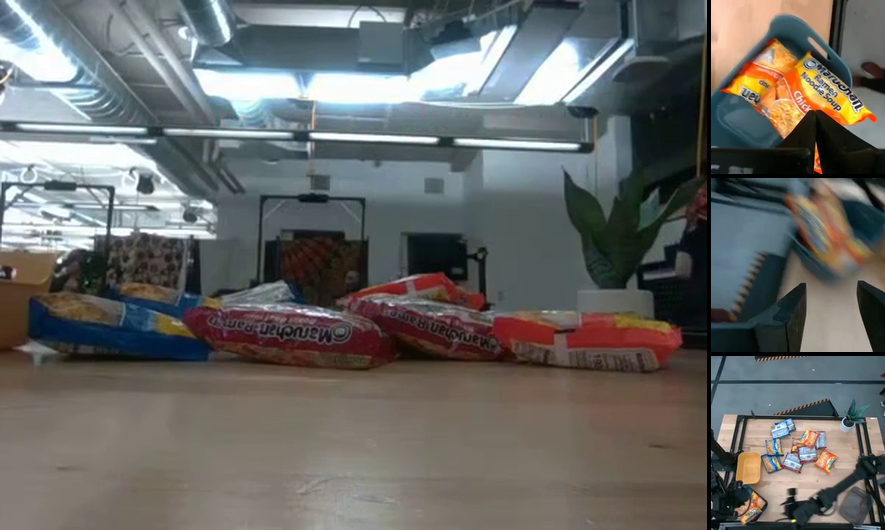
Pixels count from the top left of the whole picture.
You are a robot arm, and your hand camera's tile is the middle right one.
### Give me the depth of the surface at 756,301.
12.0 inches.

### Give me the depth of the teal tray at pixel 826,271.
12.6 inches.

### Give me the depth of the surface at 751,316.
11.4 inches.

